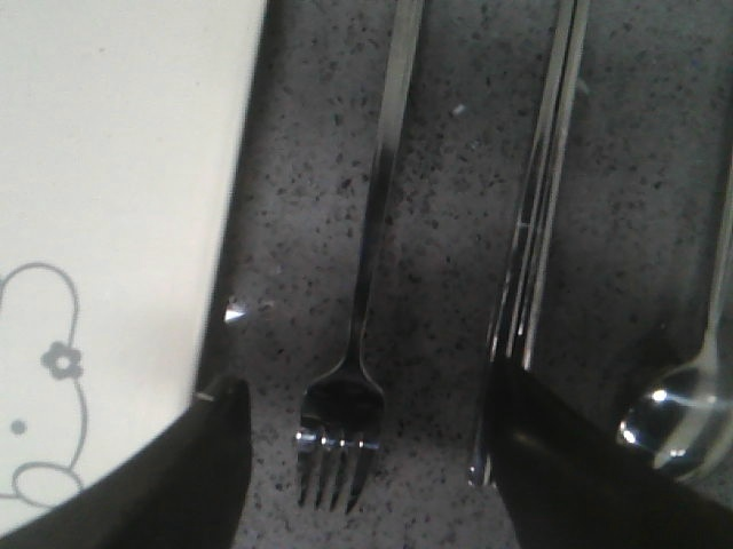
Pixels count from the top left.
If this image had been mistakenly mirrored left-to-right, on which side of the spoon near (678, 426) would the fork near (341, 412) appear, left or right? Answer in JSON.
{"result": "right"}
If a robot misplaced the spoon near (678, 426) onto the fork near (341, 412)'s location, which direction in the image fixes it, right or left? Answer in JSON.
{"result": "right"}
